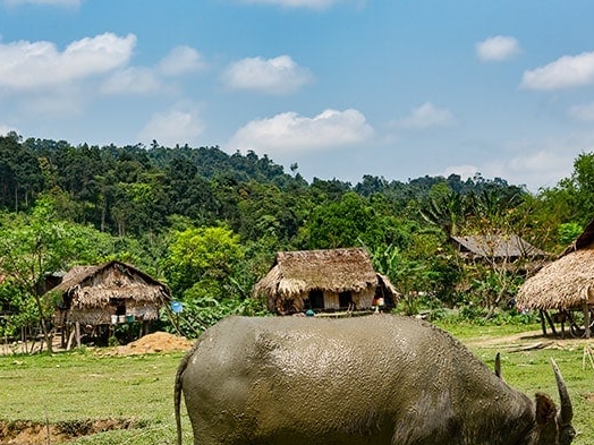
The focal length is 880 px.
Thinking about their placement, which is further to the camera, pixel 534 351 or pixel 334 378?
pixel 534 351

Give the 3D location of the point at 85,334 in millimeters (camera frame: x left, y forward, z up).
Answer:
(10510, 43274, -5578)

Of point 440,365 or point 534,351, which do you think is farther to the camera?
point 534,351

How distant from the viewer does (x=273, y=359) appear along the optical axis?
655 cm

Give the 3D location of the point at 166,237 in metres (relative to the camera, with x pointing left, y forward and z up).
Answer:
(11.61, 77.72, -1.31)

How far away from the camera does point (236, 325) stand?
6784 mm

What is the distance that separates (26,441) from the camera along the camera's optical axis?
1677 centimetres

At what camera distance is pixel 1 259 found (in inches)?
1464

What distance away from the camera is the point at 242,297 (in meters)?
52.6

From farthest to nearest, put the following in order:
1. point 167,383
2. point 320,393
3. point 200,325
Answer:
1. point 200,325
2. point 167,383
3. point 320,393

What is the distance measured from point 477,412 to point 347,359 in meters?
1.22

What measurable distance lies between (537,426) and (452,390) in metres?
0.93

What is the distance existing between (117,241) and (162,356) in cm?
4254

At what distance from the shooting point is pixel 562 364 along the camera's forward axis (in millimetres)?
22883

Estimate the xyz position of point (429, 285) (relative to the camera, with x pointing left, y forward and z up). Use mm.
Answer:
(-7763, 52033, -3749)

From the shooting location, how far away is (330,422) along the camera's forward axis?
254 inches

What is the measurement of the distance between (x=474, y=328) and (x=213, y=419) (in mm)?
34155

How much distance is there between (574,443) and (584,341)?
17.5 m

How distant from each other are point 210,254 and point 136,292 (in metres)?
14.2

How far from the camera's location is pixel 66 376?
1048 inches

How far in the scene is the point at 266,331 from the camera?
6.72 metres

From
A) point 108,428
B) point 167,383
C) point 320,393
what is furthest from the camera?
point 167,383

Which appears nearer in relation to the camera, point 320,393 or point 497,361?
point 320,393
